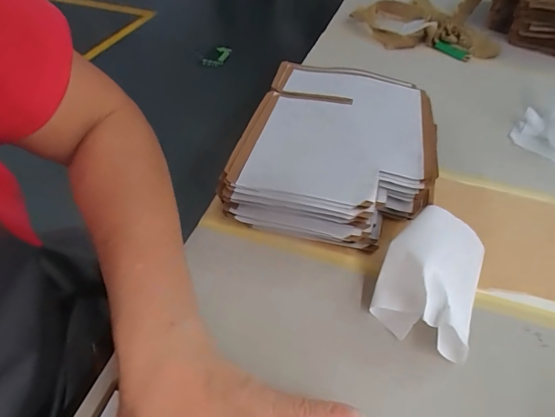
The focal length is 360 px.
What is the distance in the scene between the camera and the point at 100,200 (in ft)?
0.862

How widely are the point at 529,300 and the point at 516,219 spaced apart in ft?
0.424

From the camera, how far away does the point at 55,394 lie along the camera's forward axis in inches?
12.07

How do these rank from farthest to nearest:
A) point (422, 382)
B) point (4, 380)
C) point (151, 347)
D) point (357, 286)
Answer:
point (357, 286), point (422, 382), point (4, 380), point (151, 347)

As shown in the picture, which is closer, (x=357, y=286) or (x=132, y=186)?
(x=132, y=186)

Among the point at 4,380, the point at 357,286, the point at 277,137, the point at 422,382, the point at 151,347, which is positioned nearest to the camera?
the point at 151,347

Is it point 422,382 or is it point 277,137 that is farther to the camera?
point 277,137

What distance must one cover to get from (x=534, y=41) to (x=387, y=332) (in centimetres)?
72.1

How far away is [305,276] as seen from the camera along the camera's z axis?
34.5 cm

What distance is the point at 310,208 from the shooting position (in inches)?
13.23

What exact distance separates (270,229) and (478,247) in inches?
7.99

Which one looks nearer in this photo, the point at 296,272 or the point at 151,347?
the point at 151,347

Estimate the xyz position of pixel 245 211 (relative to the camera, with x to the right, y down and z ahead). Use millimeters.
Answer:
(-30, 3, 359)

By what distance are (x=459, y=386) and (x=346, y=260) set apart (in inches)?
5.66

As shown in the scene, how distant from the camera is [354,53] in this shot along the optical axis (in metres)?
0.785

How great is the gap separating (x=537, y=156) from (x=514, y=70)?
0.293 metres

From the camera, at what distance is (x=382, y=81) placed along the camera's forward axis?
465mm

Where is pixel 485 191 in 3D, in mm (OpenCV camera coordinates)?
(258, -21, 419)

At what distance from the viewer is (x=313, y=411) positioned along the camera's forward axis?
237mm

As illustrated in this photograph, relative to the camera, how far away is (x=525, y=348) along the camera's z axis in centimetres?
29.1

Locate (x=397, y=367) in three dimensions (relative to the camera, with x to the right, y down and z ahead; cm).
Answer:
(10.0, 13.2, 28.7)

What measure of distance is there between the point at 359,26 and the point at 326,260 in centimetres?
58.3

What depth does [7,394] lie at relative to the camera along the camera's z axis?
255 mm
